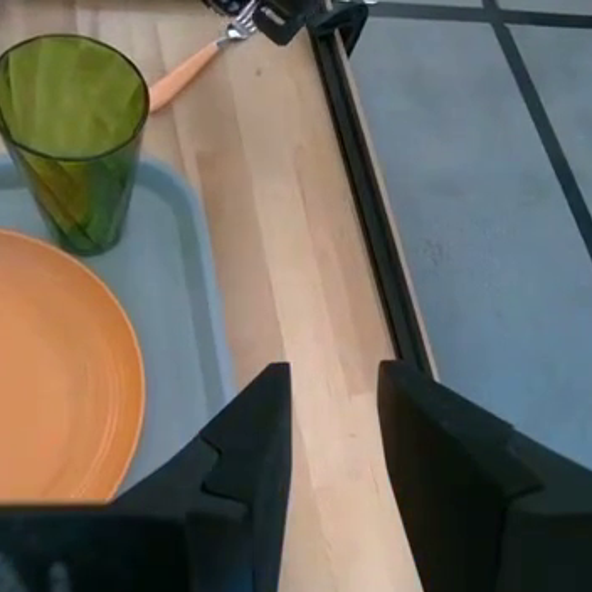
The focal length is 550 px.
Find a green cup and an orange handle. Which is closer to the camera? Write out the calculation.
Green cup: at (64, 86), depth: about 34.8 cm
Orange handle: at (175, 81), depth: about 53.0 cm
Compare the depths: 34.8 < 53.0
Closer: green cup
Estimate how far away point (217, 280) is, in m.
0.469
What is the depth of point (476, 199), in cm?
160.9
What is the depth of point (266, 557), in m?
0.074
